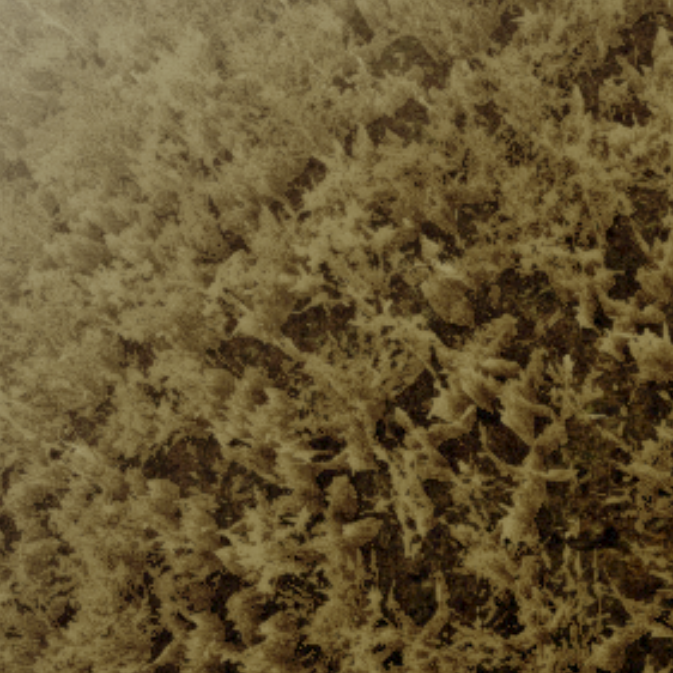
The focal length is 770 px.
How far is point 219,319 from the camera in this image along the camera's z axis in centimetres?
468

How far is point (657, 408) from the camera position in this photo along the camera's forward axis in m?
3.58

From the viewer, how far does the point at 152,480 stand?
4346mm

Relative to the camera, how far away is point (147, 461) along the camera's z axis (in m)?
4.82

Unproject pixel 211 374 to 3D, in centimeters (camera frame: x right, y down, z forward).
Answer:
(-72, 19, 440)

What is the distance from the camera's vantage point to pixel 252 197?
496 centimetres

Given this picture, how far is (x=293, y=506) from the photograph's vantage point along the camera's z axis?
12.9 feet

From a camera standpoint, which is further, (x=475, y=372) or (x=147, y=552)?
(x=147, y=552)

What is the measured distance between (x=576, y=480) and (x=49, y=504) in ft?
10.8

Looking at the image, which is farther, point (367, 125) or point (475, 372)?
point (367, 125)

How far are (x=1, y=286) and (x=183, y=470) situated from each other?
7.87 ft

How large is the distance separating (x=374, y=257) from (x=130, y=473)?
1872 millimetres

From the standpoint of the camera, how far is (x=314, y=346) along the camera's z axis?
178 inches

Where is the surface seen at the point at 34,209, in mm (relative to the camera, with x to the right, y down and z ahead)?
(-2277, -961, 5500)

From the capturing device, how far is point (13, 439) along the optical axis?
204 inches

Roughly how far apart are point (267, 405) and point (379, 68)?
249 centimetres

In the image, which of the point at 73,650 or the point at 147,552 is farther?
the point at 147,552

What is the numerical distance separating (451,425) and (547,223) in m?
1.10

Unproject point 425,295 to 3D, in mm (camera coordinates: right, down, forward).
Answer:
(437, -234, 3987)

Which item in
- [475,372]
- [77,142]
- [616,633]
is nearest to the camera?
[616,633]

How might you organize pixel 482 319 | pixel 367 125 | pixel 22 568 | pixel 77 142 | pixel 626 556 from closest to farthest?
pixel 626 556, pixel 482 319, pixel 22 568, pixel 367 125, pixel 77 142

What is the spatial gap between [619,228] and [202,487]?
2.66 meters

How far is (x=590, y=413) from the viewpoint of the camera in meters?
3.70
